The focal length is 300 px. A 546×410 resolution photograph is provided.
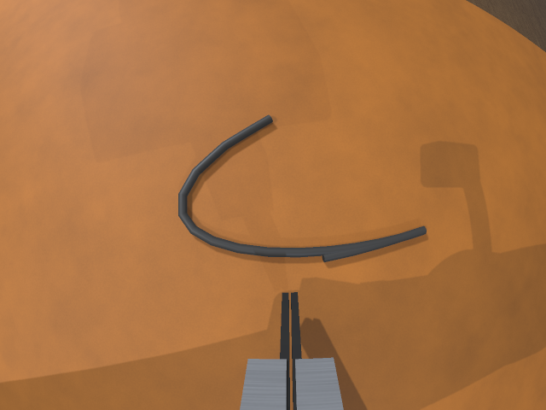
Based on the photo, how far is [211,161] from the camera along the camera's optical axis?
0.166 metres

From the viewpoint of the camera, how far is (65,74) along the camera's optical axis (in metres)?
0.174

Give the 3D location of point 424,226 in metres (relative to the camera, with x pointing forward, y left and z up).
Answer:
(0.169, -0.095, -0.014)

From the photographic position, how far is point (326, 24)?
20.1cm

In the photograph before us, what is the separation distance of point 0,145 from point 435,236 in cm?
32.7

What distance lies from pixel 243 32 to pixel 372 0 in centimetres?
12.8

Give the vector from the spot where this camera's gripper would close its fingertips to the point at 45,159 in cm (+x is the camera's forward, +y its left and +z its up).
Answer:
(1.7, 16.6, 8.2)

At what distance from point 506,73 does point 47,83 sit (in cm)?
42.2

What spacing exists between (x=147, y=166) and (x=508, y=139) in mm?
285

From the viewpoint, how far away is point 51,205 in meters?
0.156

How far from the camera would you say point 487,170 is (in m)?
0.188

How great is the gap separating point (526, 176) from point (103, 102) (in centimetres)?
34.4

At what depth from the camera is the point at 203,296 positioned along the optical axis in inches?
6.09

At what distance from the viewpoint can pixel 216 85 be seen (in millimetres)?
181

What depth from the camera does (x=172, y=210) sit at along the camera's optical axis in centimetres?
16.3

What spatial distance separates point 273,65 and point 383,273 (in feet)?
0.504

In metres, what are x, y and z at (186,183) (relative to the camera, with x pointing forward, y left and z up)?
(0.161, 0.049, 0.012)

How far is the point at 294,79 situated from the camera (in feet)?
0.612

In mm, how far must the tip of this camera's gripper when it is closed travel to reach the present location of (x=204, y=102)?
132

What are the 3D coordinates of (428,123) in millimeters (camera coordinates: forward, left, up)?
(190, -113, 60)
